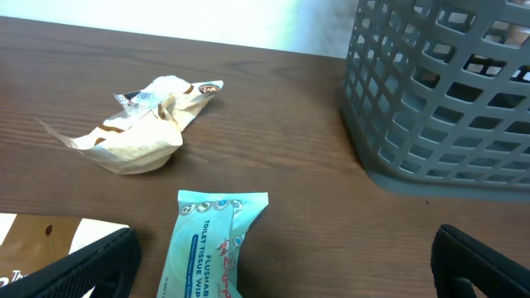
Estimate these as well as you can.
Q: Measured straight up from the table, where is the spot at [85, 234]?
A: Roughly 3.0 centimeters
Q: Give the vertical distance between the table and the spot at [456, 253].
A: Roughly 16.1 centimeters
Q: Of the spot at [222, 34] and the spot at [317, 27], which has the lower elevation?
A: The spot at [222, 34]
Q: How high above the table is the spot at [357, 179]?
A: Roughly 0.0 centimeters
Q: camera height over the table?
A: Roughly 22.8 centimeters
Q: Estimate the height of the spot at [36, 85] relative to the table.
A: Roughly 0.0 centimeters
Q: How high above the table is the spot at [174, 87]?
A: Roughly 5.1 centimeters
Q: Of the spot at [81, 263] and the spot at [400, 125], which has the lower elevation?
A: The spot at [400, 125]
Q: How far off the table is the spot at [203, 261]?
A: Roughly 4.4 centimeters
